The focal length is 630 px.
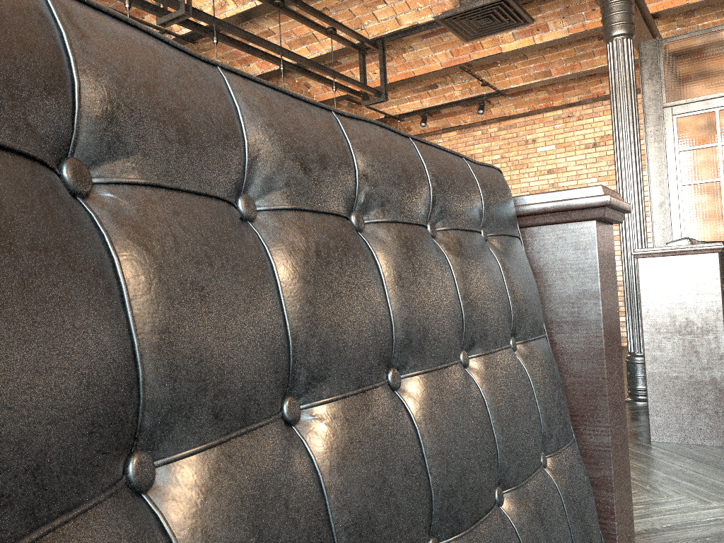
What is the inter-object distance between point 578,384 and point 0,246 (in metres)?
1.00

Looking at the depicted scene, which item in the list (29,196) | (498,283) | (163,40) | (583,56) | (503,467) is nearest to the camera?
(29,196)

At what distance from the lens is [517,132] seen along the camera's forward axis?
9732mm

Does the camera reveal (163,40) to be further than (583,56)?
No

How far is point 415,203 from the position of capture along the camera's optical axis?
0.77 m

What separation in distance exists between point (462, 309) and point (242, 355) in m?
0.42

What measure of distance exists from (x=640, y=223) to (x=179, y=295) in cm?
507

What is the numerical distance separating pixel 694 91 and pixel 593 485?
538 cm

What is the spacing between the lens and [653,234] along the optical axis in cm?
562

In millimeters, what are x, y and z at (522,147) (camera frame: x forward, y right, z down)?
(9679, 2472, -1916)

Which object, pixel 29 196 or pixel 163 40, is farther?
pixel 163 40

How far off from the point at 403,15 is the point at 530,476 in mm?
5746

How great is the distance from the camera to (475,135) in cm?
1010

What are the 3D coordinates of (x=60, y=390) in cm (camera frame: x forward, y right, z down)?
(28, -14, 5)

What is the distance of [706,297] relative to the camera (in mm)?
3575

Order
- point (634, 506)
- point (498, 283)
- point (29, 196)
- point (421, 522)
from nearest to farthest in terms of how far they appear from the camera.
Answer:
point (29, 196) → point (421, 522) → point (498, 283) → point (634, 506)

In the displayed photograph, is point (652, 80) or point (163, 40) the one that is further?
point (652, 80)

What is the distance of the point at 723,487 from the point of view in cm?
288

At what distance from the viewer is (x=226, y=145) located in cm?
50

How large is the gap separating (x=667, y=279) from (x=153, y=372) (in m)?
3.84

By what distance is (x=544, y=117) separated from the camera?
9481mm

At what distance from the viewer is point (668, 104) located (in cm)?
552

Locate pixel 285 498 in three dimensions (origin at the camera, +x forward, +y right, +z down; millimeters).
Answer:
(445, -54, 161)
